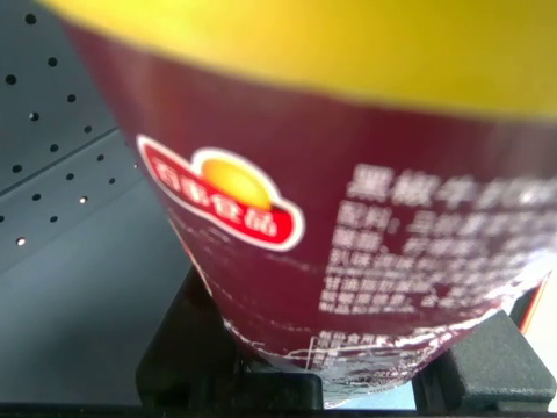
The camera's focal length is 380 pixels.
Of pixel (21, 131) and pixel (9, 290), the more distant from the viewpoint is pixel (9, 290).
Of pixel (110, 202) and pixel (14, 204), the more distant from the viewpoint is pixel (110, 202).
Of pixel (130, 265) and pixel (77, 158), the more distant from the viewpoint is pixel (130, 265).
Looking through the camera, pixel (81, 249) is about 30.1 centimetres away.
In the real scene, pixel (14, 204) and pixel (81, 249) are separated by 6.2 centimetres, point to point.
